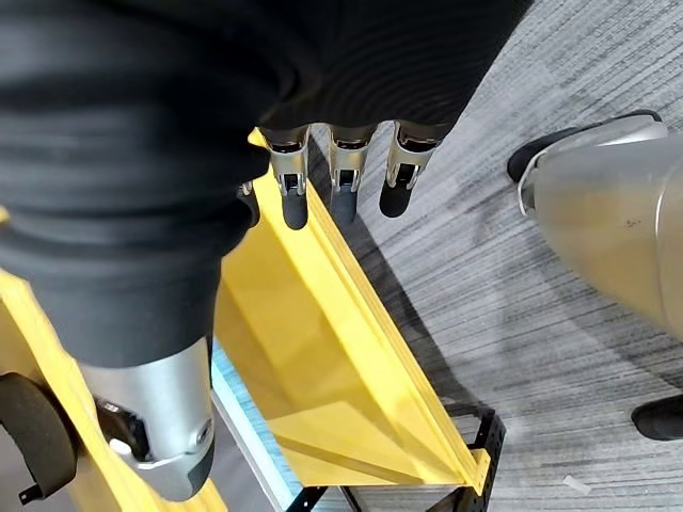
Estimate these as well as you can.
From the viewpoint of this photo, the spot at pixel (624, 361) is 53 cm away.
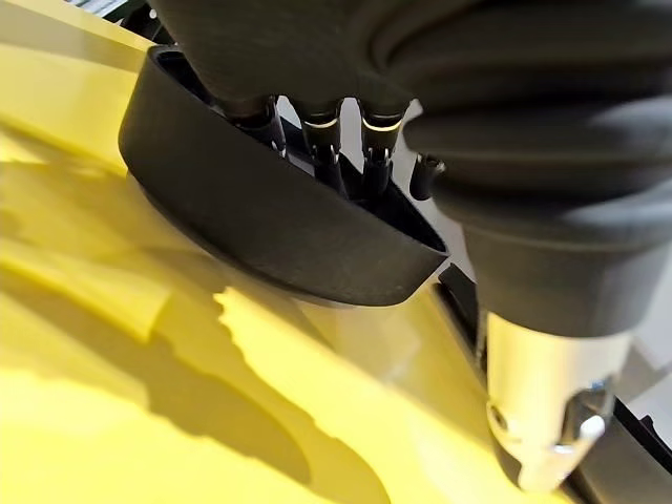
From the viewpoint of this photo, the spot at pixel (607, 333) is 6 cm away.
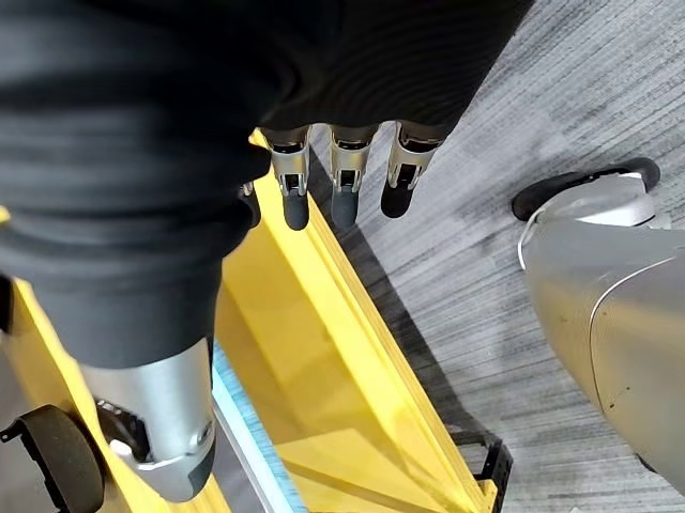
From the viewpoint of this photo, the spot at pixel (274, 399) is 83 cm away.
